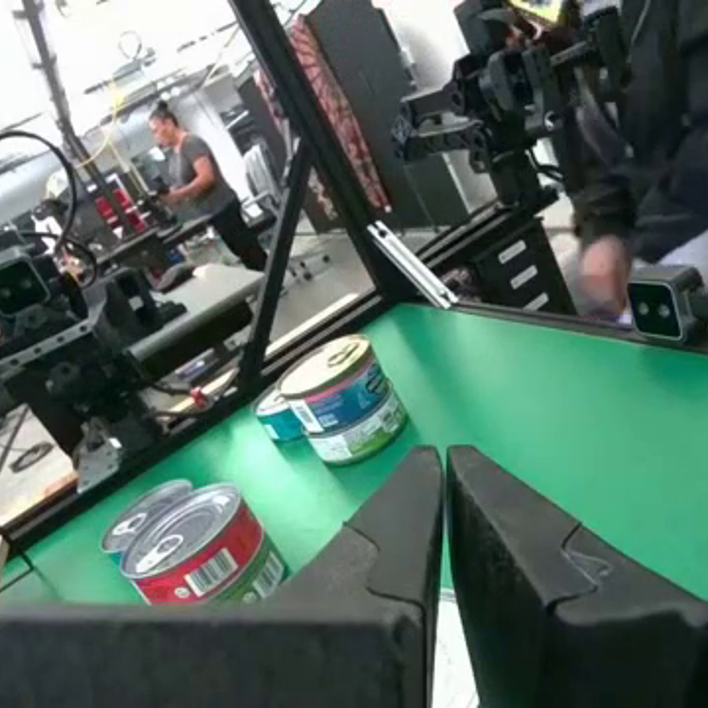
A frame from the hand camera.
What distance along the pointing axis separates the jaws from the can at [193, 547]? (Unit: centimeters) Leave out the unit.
21.1

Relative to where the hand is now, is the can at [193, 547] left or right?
left

